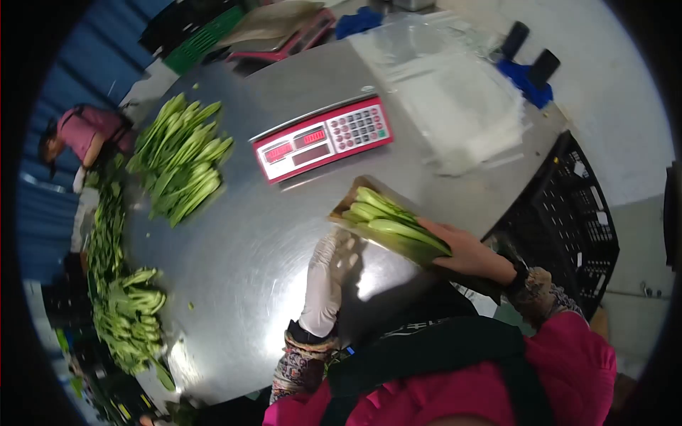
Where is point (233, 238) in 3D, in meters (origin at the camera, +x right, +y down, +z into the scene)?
(-0.302, 0.060, 0.519)

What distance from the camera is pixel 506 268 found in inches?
10.46

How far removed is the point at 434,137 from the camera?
1.501 ft

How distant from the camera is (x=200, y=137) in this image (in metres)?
0.495

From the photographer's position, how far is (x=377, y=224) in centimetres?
37.3

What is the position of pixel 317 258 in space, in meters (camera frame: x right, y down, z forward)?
(-0.045, 0.062, 0.316)

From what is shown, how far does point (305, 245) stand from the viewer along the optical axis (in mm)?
494

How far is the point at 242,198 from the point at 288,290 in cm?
27.8

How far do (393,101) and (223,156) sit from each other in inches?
19.93

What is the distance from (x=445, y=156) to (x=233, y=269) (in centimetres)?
58.9

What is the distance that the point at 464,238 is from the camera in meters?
0.312

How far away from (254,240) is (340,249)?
0.257 meters

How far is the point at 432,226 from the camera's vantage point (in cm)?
34.5

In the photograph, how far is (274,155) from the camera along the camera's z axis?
449mm

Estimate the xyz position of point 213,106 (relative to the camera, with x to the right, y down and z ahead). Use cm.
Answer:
(-43.8, -35.9, 54.6)

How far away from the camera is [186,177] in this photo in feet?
1.591
